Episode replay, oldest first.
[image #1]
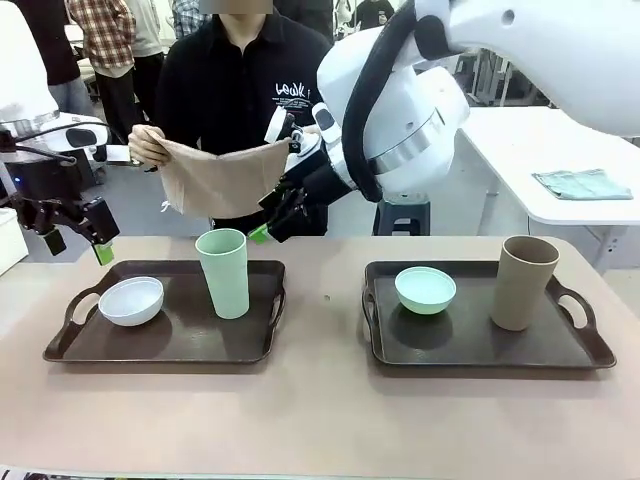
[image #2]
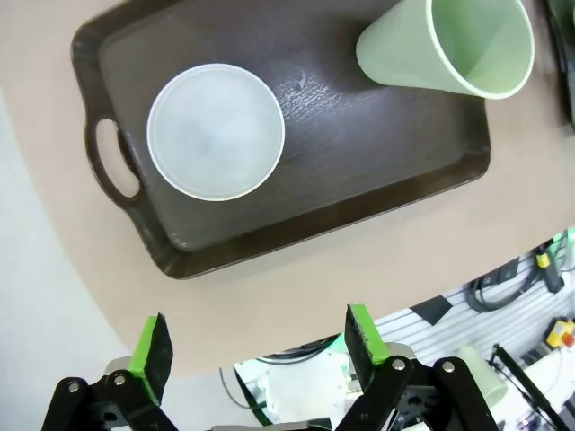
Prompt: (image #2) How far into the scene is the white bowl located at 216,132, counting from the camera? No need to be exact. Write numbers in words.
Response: twelve inches

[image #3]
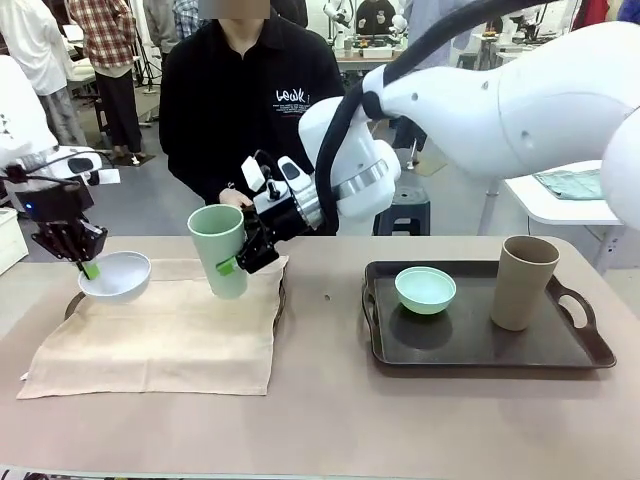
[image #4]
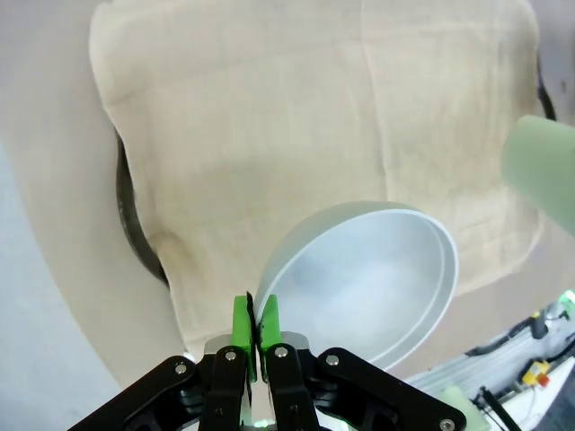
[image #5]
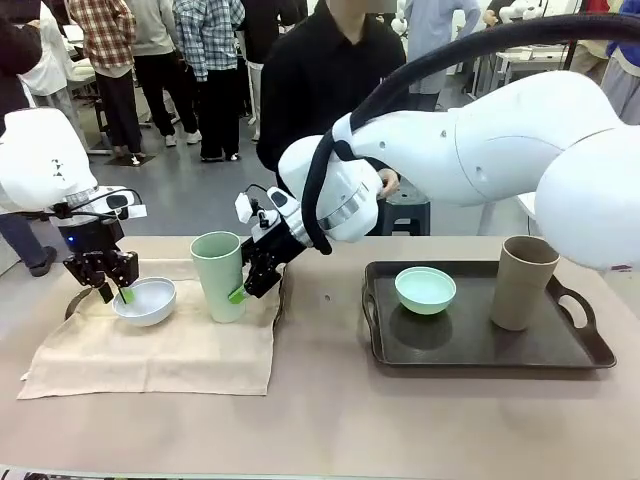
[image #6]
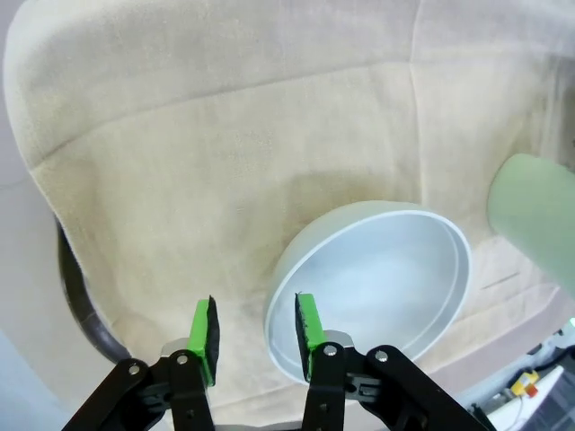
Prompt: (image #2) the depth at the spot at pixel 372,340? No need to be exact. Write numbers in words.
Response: four inches

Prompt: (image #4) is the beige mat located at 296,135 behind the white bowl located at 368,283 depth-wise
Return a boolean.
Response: true

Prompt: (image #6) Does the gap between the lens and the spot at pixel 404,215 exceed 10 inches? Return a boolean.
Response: false

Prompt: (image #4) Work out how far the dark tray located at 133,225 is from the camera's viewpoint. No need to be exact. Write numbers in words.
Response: nine inches

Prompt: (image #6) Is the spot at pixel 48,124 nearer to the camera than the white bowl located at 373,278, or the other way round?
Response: the spot at pixel 48,124

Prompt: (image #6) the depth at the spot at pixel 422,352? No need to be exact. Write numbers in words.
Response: seven inches

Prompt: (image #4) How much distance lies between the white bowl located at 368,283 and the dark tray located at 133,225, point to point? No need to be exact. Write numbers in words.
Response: seven inches

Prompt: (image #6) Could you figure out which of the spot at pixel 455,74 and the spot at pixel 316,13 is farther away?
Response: the spot at pixel 455,74

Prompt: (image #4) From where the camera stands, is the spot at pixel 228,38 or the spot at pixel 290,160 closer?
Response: the spot at pixel 228,38

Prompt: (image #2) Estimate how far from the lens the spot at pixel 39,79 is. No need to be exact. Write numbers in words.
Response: ten inches

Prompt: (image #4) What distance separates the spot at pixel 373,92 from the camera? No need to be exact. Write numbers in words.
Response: nine inches

